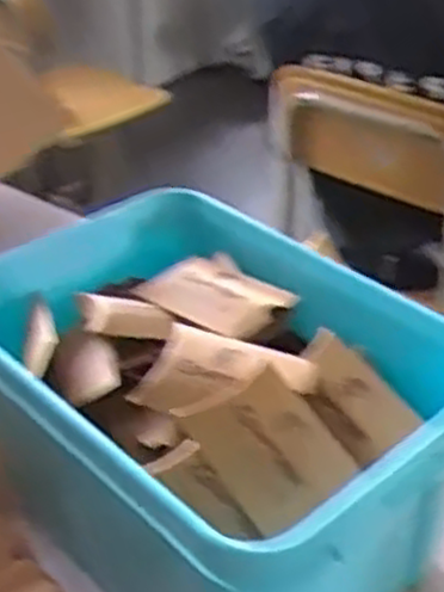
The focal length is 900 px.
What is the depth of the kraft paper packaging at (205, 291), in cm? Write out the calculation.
Opposite edges: (133, 290), (298, 300)
Actual size ~ 9.8 cm
Size in the image = sqrt((298 - 133)**2 + (300 - 290)**2) = 165 px
Depth = focal length * actual size / size in the image = 900 * 9.8 / 165 = 53.5 cm
